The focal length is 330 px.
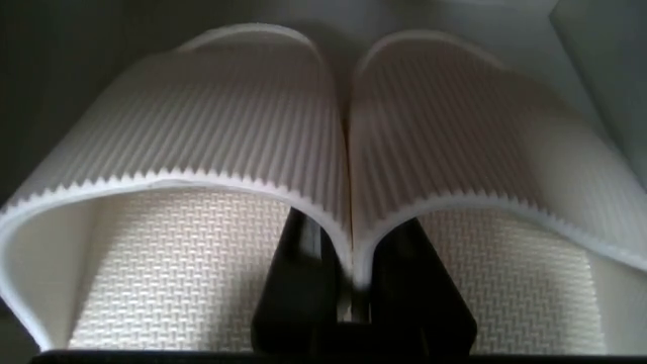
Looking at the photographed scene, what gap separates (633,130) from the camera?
0.212 m

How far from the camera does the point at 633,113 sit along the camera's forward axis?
0.694 feet

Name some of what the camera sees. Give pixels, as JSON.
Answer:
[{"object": "white slippers", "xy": [243, 120]}]

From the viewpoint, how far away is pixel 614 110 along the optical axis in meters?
0.225

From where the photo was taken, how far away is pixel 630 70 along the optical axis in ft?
0.691

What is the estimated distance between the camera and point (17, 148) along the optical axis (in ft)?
0.657

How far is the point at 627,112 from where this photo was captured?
215 millimetres
